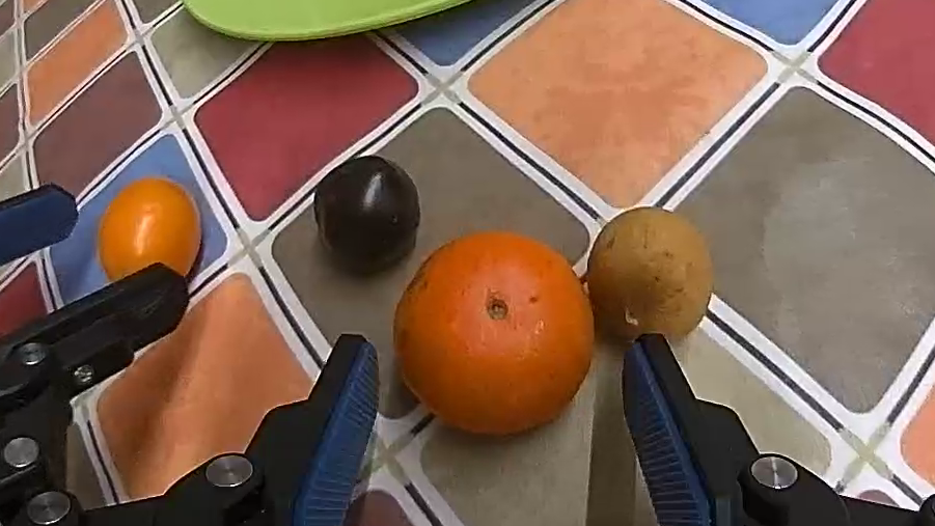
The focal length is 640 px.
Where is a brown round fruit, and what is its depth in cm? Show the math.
Location: (645, 273)
Opposite edges: (584, 277), (712, 270)
Size in the image = √((712 − 584)² + (277 − 270)²) = 128 px
Actual size ≈ 2.6 cm
Depth = focal length × actual size / size in the image = 640 × 2.6 / 128 = 13.0 cm
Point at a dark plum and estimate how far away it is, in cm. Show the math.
Location: (366, 211)
Opposite edges: (354, 156), (383, 274)
Size in the image = √((383 − 354)² + (274 − 156)²) = 122 px
Actual size ≈ 3.0 cm
Depth = focal length × actual size / size in the image = 640 × 3.0 / 122 = 15.7 cm
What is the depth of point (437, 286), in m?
0.119
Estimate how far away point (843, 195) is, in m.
0.143
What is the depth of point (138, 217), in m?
0.157
